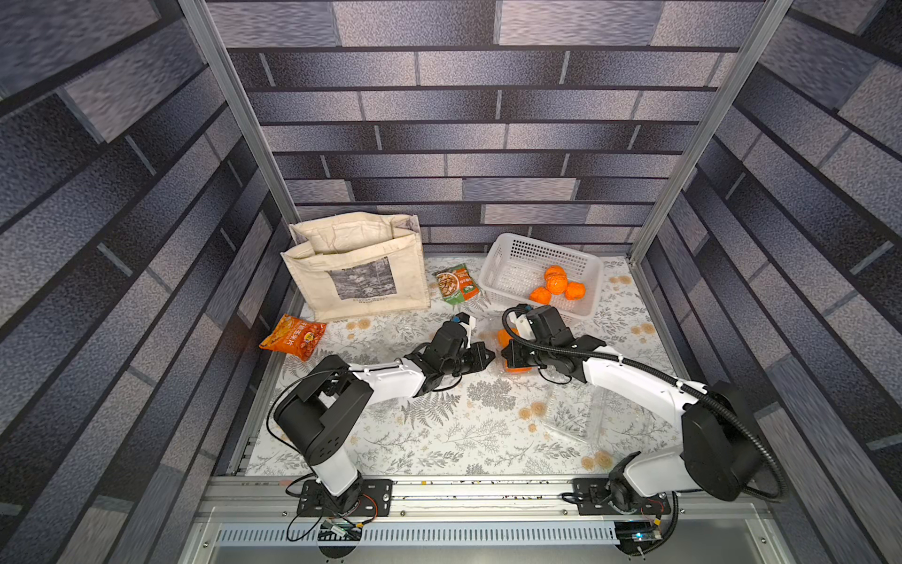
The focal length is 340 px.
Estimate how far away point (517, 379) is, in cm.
94.1
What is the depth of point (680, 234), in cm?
103.3
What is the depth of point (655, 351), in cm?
99.0
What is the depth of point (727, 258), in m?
0.848
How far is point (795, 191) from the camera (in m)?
0.674
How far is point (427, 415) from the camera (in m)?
0.873
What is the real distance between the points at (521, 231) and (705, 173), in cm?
54.3
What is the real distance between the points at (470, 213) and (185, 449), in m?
0.948
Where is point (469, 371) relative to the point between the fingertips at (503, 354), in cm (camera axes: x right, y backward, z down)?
-9.2, 6.7, 2.7
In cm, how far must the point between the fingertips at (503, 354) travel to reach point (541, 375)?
13.6
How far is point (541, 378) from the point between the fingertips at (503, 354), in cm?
14.0
